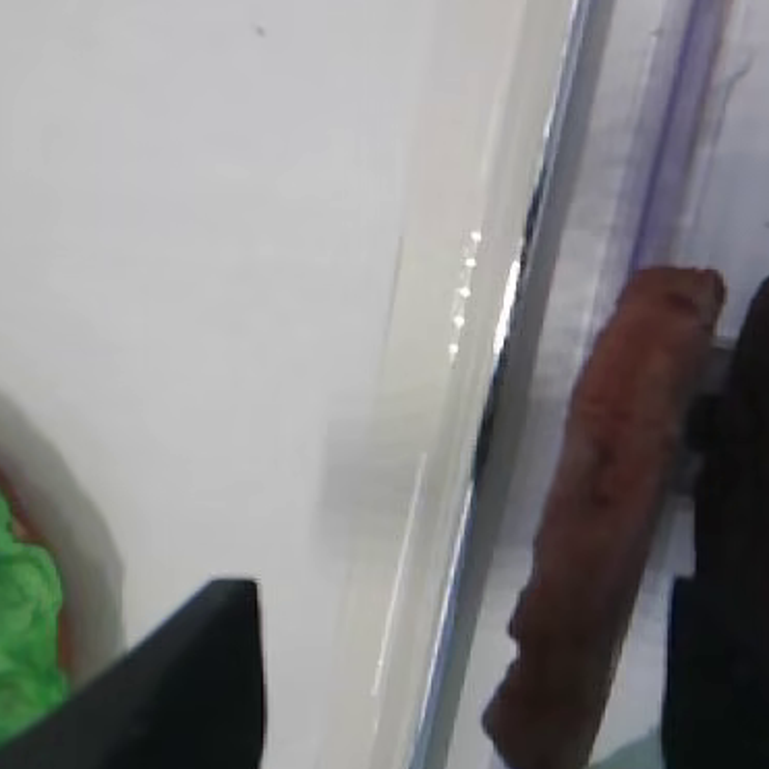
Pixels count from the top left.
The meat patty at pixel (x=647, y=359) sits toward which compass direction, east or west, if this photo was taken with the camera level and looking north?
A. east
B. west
A
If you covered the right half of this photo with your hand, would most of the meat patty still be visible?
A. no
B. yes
A
